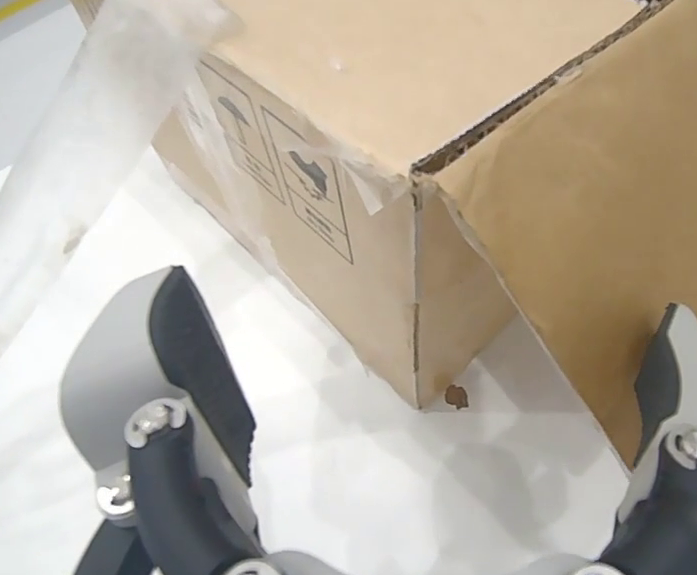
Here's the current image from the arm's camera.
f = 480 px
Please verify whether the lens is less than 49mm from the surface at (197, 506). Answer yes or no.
No.
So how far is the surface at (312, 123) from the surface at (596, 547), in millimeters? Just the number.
211
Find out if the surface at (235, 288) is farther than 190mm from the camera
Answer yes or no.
Yes.
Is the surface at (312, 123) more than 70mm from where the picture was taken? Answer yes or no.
Yes.
